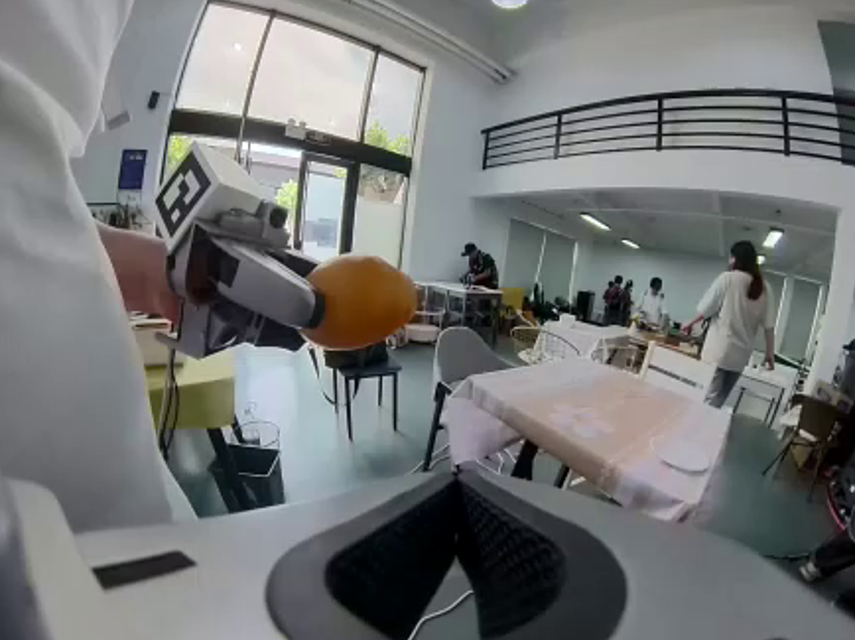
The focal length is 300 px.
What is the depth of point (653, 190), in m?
3.214
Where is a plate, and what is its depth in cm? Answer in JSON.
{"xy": [698, 463], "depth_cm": 56.5}
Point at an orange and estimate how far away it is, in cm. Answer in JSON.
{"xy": [359, 302], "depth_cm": 18.5}
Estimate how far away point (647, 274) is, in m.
5.984
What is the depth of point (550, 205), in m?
5.814
